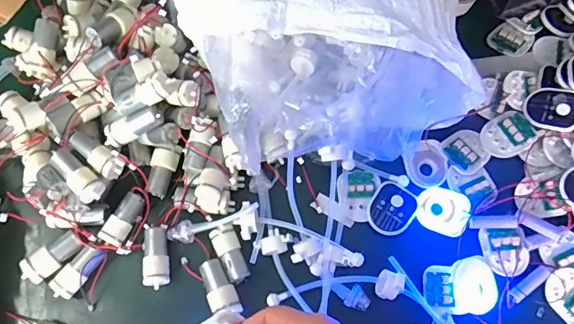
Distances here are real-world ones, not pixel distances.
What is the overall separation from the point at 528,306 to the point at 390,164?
0.209m

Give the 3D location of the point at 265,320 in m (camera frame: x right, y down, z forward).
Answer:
(-0.015, 0.112, 0.333)

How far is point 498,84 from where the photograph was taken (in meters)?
0.563

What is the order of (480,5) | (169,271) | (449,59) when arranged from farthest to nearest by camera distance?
(480,5) > (169,271) > (449,59)

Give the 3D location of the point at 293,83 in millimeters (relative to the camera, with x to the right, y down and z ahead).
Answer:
(7, -85, 514)

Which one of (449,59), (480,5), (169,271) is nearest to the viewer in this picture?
(449,59)

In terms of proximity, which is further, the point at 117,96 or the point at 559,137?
the point at 559,137

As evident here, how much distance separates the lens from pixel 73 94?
50.6 cm

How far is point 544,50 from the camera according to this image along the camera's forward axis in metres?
0.589

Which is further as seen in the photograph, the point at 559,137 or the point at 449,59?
the point at 559,137

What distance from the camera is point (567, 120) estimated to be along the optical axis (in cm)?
53.4

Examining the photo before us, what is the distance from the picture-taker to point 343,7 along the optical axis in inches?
16.54

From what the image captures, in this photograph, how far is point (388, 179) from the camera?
0.543 meters

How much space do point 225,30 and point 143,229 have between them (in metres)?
0.244

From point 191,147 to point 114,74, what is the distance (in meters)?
0.108

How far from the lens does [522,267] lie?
510mm

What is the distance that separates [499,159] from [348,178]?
0.586 feet

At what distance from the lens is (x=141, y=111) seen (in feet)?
1.610

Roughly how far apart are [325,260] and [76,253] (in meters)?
0.269

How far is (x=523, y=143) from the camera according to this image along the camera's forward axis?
1.768 feet

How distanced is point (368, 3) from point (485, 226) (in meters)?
0.280

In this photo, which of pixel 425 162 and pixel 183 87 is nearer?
pixel 183 87

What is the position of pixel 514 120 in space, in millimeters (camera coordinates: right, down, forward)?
(265, -49, 549)
